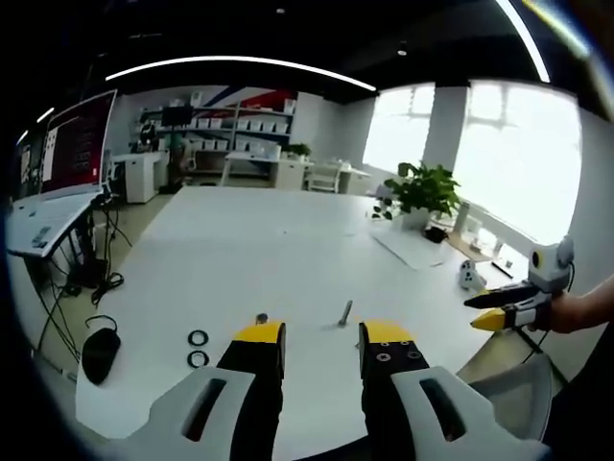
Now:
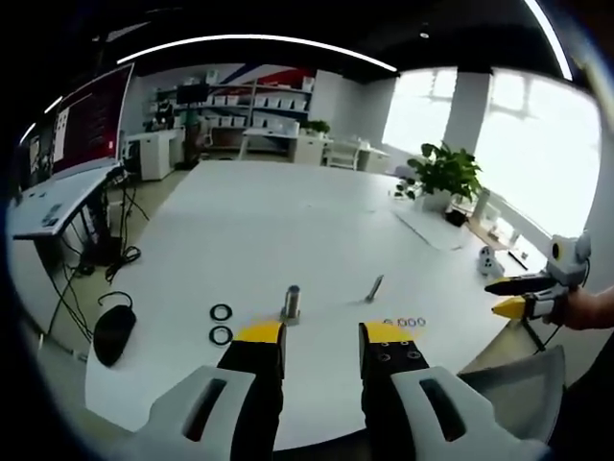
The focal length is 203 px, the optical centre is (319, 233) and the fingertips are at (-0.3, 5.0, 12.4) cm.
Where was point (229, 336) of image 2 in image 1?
[205, 360]
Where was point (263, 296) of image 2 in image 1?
[238, 322]
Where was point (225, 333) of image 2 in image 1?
[202, 357]
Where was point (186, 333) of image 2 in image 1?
[166, 357]
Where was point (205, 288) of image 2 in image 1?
[184, 314]
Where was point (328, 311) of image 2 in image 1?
[302, 336]
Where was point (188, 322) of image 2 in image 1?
[169, 346]
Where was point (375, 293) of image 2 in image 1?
[347, 317]
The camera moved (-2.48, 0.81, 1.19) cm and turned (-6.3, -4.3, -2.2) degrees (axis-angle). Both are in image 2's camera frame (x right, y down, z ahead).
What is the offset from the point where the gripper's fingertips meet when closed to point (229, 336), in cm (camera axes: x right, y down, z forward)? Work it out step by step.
Same point in image 1: (205, 360)
Lens distortion: too large to triangulate
Depth by eye ~ 24.1 cm
Right of the camera ~ -12.8 cm
Down from the camera ~ 14.6 cm
Offset = (right, down, depth) - fingertips = (-12.8, 14.6, 24.1) - (-0.3, 5.0, 12.4) = (-12.5, 9.6, 11.7) cm
Between the fingers? no
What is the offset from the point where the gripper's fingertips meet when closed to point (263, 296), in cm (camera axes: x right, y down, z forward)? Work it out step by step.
Same point in image 1: (238, 322)
Lens distortion: too large to triangulate
Depth by eye ~ 32.1 cm
Right of the camera ~ -9.4 cm
Down from the camera ~ 10.5 cm
Offset = (right, down, depth) - fingertips = (-9.4, 10.5, 32.1) - (-0.3, 5.0, 12.4) = (-9.1, 5.5, 19.7) cm
Between the fingers? no
